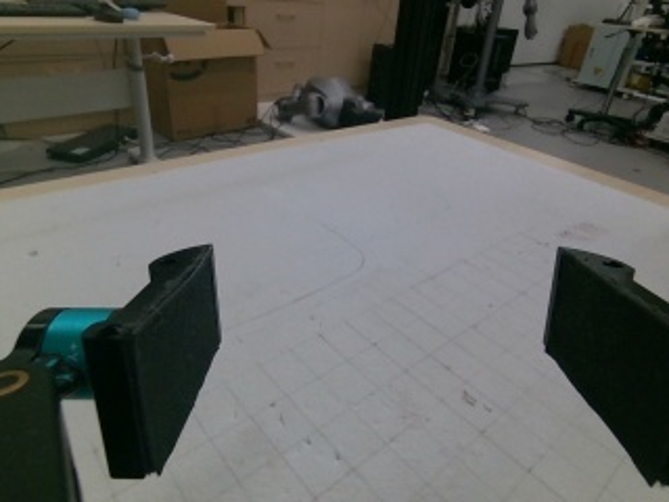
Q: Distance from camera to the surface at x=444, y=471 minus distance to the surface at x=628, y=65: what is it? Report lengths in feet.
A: -10.3
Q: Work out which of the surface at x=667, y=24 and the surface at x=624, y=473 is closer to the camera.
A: surface at x=624, y=473
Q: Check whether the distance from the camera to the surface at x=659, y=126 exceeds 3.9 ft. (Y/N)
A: Y
